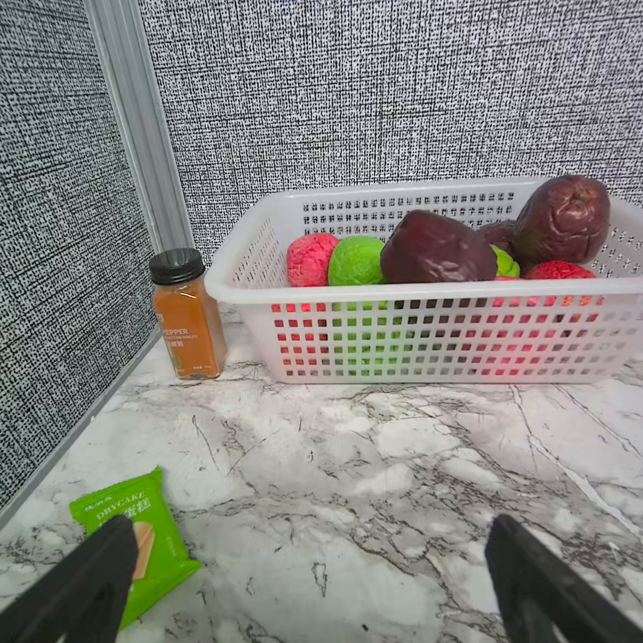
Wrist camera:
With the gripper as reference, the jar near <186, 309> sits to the left.
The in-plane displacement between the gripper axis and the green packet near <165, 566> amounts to 7.3 centimetres left and 10.3 centimetres down.
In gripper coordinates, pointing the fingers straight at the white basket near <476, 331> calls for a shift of 12.0 centimetres right and 2.7 centimetres down.
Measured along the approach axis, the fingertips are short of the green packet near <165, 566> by 5.4 centimetres.
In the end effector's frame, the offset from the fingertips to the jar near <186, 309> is 9.4 centimetres left, 3.1 centimetres down and 20.3 centimetres forward.
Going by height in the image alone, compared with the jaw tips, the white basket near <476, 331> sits higher.
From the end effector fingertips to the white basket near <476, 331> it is 20.1 centimetres.
